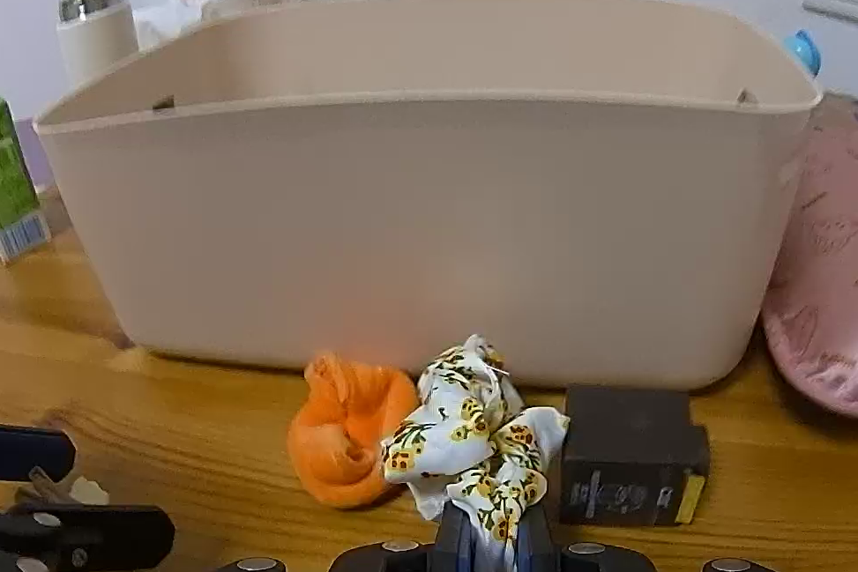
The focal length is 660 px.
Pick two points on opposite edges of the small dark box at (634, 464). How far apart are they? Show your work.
True span ≈ 4.3 cm
Edges: (632, 525), (638, 389)
Apparent span = √((638 - 632)² + (525 - 389)²) = 136 px
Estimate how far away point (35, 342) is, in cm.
28.9
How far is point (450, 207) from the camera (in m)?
0.19
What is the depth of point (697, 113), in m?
0.16
